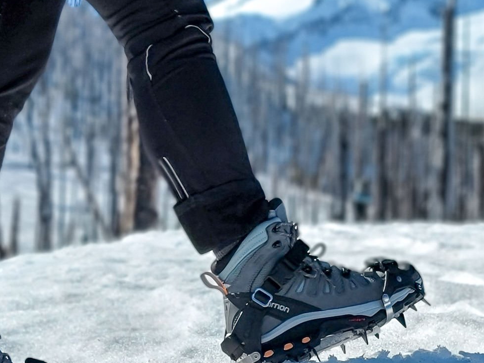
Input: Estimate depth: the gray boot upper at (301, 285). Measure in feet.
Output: 5.3
